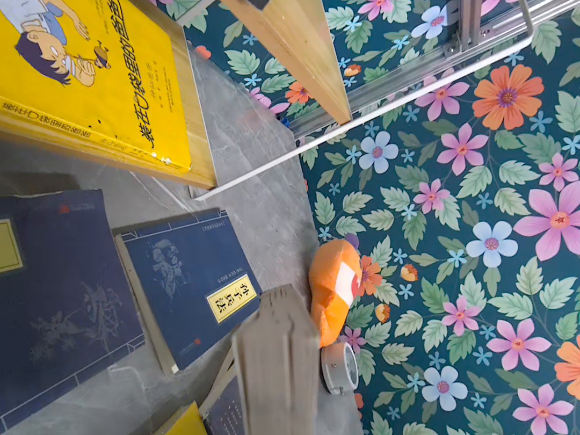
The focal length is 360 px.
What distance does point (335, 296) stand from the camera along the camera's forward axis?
63.1 cm

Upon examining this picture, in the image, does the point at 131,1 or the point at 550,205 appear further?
the point at 550,205

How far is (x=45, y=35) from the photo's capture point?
0.267m

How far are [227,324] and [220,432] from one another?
0.345 ft

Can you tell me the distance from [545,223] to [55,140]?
789 mm

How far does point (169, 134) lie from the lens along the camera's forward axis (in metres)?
0.362

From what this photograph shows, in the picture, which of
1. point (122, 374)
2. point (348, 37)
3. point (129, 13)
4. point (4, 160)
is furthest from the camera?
point (348, 37)

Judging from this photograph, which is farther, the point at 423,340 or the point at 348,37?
the point at 423,340

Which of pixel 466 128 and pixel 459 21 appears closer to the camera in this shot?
pixel 459 21

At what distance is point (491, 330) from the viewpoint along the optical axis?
0.715 m

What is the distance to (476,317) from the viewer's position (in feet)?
2.395

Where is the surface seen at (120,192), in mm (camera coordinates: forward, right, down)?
(347, -164, -21)

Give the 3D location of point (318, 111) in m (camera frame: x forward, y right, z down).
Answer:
(0.891, 0.065, -0.228)

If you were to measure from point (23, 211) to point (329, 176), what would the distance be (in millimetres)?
717

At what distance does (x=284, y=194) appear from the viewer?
72.4 centimetres

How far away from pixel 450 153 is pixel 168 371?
698 millimetres

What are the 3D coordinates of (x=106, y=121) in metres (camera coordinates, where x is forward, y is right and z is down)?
(0.295, -0.147, -0.070)

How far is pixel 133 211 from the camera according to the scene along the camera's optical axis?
356mm

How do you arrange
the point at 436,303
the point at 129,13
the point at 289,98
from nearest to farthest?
1. the point at 129,13
2. the point at 436,303
3. the point at 289,98

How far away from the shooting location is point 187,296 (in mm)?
363

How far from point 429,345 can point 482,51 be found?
57.5 centimetres

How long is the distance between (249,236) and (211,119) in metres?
0.169

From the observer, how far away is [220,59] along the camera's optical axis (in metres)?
0.647
